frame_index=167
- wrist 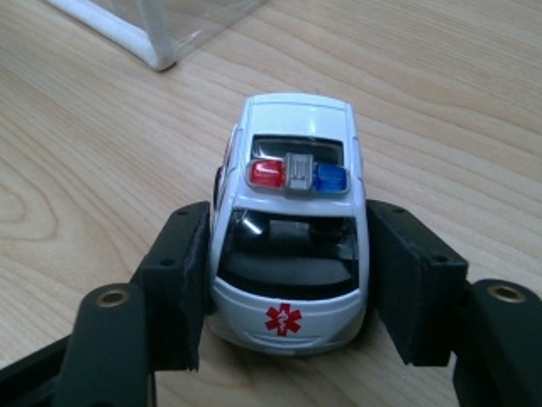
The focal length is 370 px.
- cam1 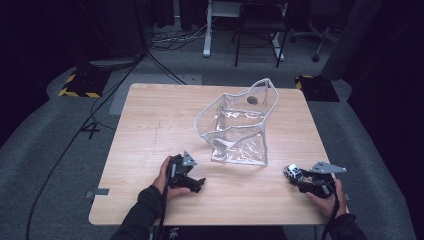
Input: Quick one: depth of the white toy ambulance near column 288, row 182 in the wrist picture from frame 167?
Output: 8.0 cm.
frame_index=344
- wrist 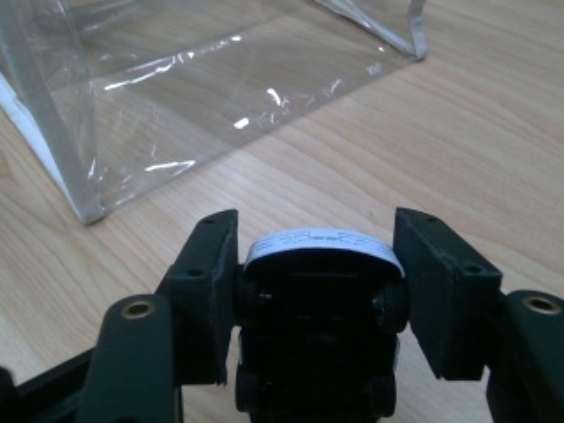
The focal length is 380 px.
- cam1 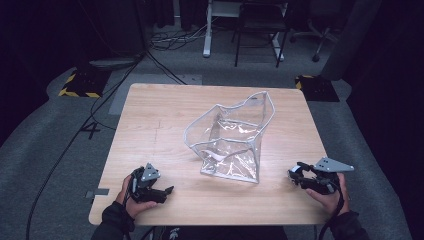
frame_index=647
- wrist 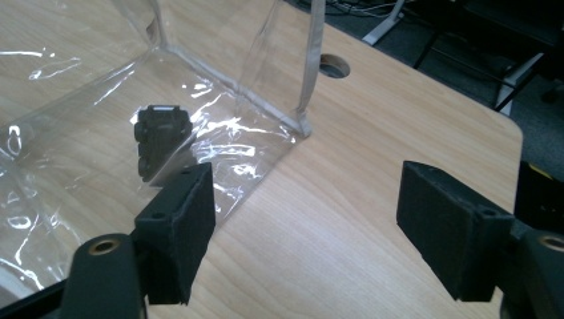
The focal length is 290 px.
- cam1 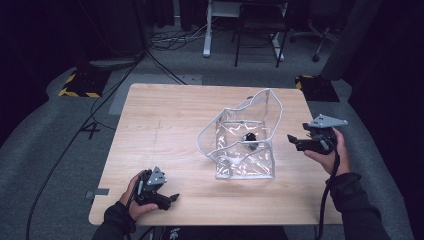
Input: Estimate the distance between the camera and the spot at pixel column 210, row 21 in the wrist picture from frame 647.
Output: 37.9 cm.
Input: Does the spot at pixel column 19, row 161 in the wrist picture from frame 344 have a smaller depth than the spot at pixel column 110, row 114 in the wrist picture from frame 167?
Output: No.
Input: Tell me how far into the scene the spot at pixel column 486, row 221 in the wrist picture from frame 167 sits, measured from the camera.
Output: 12.2 cm.
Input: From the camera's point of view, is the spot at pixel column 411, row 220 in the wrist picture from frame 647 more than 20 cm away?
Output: No.
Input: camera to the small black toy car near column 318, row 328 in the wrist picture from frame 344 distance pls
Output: 8.7 cm.
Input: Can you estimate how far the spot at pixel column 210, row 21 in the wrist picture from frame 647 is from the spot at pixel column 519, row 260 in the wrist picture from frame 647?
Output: 40.3 cm.
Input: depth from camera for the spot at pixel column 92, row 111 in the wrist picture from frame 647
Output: 27.0 cm.
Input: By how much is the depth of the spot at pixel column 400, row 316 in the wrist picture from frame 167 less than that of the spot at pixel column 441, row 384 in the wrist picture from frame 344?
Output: 6.8 cm.
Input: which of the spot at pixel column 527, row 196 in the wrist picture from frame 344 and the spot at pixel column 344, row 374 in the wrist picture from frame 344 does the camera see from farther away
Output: The spot at pixel column 527, row 196 in the wrist picture from frame 344.
